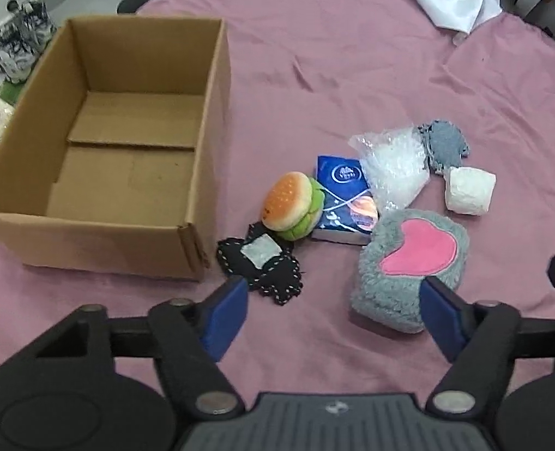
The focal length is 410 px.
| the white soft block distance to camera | 12.6 inches |
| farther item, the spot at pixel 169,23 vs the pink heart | the spot at pixel 169,23 |
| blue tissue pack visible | yes |
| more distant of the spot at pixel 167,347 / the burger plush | the burger plush |
